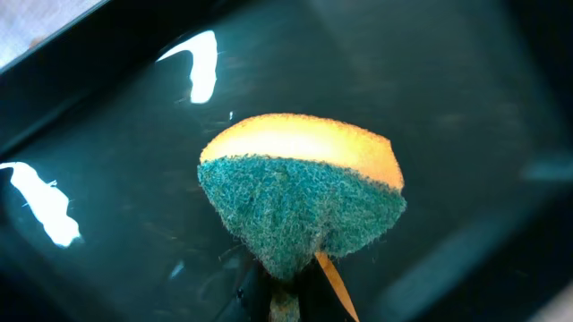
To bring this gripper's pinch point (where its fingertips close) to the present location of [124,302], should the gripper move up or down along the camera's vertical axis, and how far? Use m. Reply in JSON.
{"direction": "down", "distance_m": 0.030}

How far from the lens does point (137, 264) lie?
5.12 inches

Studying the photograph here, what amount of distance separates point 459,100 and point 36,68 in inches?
6.82

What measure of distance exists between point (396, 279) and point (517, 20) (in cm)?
14.2

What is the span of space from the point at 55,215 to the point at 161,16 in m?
0.095

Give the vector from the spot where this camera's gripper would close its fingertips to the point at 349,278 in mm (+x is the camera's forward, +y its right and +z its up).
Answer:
(49, 32, -24)

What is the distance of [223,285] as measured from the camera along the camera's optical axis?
136 mm

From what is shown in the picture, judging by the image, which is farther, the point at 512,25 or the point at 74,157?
the point at 512,25

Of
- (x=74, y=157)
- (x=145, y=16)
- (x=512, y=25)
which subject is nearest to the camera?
(x=145, y=16)

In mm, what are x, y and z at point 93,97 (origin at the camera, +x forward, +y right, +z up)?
(120, -81, 27)

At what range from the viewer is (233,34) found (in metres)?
0.128

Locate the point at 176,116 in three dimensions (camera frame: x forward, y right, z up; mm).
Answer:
(128, -49, 20)

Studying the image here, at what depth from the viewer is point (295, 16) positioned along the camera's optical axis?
132 mm

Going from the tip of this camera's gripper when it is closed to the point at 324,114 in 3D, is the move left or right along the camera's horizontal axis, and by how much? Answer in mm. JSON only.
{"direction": "right", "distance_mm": 18}

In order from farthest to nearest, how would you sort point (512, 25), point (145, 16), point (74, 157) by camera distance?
point (512, 25) > point (74, 157) > point (145, 16)

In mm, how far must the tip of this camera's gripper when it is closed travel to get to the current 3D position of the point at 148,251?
71

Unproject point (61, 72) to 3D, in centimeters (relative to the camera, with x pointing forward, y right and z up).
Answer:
(9.7, -7.6, 3.0)

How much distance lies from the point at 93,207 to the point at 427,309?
0.542ft

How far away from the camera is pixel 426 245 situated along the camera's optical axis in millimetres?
148

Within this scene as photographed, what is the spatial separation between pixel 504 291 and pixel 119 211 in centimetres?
17.8

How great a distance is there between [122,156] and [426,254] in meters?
0.154

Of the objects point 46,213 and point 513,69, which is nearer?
point 46,213

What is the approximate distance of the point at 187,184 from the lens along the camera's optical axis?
5.14 inches

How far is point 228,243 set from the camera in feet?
0.443

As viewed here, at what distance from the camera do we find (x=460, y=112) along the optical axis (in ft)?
0.478

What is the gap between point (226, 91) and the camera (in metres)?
0.130
